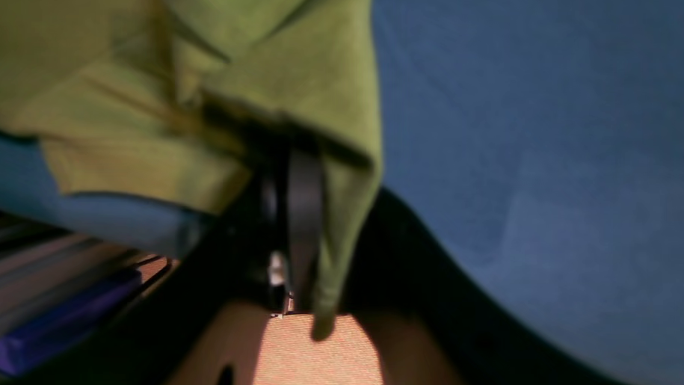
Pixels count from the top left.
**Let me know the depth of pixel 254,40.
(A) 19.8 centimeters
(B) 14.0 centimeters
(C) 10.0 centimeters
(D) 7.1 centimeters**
C

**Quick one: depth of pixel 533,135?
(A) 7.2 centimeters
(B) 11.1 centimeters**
B

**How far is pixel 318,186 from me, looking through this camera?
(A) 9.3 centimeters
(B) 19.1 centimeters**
A

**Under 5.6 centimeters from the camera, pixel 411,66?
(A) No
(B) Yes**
A

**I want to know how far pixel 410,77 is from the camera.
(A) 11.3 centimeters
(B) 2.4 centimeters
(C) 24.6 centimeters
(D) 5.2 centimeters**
A

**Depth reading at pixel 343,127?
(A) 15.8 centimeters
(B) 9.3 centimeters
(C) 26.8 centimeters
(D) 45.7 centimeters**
B

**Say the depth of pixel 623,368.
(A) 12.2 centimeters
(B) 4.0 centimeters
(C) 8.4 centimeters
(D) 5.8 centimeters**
A

